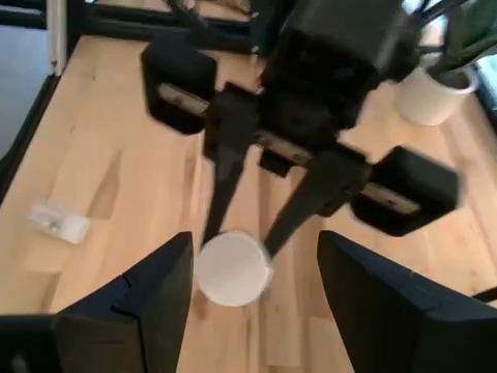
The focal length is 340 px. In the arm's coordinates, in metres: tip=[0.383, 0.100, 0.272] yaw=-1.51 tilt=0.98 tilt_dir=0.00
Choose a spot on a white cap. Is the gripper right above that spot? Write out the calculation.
White cap: at (233, 260)
Going straight down, the gripper lands at: (251, 270)
Offset right in the picture ~ -0.007 m
Offset up in the picture ~ 0.003 m
Picture right, in the arm's axes = (cos(yaw), sin(yaw)) = (cos(-1.51), sin(-1.51)) = (0.061, -0.998)
Picture up, in the arm's axes = (-sin(yaw), cos(yaw)) = (0.998, 0.061)
Move = offset right * picture right + offset up * picture up = -0.007 * (0.061, -0.998) + 0.003 * (0.998, 0.061) = (0.003, 0.007) m
New position = tip + move = (0.383, 0.100) + (0.003, 0.007) = (0.386, 0.107) m
Length of the move = sqrt(0.003**2 + 0.007**2) = 0.008 m
Lined up (within 0.02 m)? 0.008 < 0.02, so yes
